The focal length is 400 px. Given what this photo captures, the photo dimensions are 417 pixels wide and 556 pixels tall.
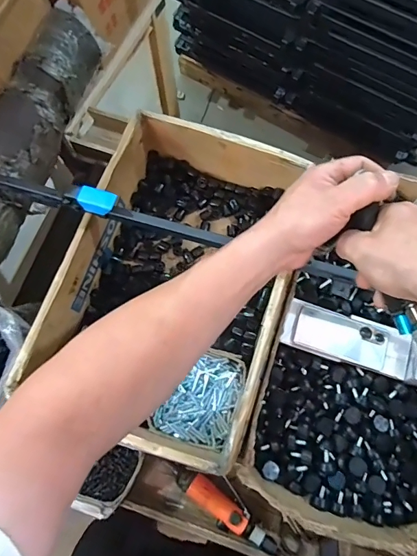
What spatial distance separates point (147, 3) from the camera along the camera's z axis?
3.276ft

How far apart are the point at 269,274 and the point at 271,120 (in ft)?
4.826

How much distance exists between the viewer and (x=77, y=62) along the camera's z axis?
2.557 ft

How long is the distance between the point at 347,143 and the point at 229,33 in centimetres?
62.9

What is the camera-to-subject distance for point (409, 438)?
2.252ft

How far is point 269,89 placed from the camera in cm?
157.6

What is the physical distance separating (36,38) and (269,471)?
0.874m

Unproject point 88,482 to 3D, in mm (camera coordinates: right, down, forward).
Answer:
(-200, 342, 711)

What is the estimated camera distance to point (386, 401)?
69.0 centimetres

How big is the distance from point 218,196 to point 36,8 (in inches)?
19.07

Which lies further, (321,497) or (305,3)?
(305,3)

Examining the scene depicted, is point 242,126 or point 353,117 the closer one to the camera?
point 353,117

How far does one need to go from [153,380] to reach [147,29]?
3.492 ft

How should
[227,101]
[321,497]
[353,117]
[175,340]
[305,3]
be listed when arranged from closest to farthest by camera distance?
1. [175,340]
2. [321,497]
3. [305,3]
4. [353,117]
5. [227,101]

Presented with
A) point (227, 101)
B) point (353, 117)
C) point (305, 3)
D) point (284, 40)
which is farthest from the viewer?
point (227, 101)

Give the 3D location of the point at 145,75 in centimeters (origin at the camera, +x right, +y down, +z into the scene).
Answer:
(-19.6, -63.5, 122.4)

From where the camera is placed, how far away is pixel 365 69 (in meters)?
1.208

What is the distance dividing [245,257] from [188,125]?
0.426 m

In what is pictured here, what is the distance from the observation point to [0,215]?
0.679m

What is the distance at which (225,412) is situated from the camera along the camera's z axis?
682mm

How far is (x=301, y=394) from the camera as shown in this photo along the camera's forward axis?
0.691 metres

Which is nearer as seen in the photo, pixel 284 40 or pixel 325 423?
pixel 325 423

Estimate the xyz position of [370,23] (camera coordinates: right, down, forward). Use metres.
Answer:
(0.456, -0.715, 1.062)
